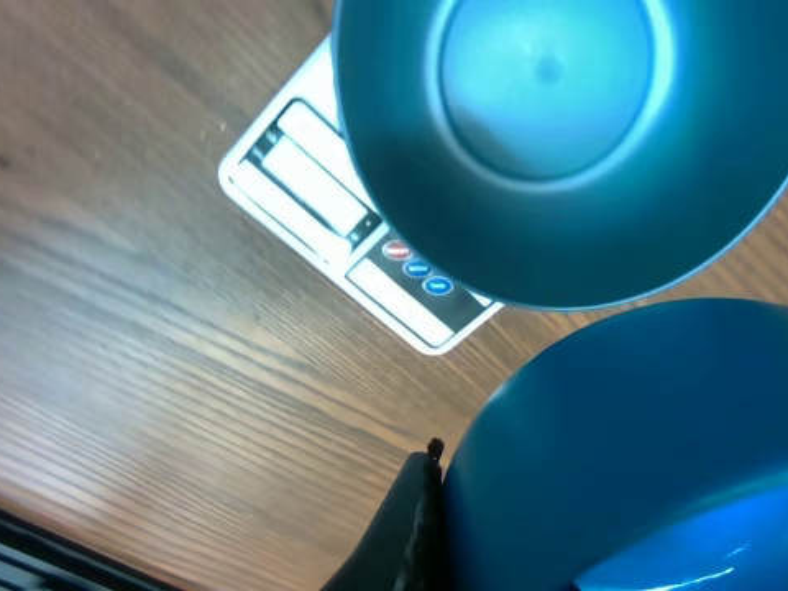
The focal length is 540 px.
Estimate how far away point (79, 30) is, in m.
0.235
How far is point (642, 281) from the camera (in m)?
0.209
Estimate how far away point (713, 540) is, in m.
0.104
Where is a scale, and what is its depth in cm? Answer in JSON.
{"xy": [289, 179], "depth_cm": 25.7}
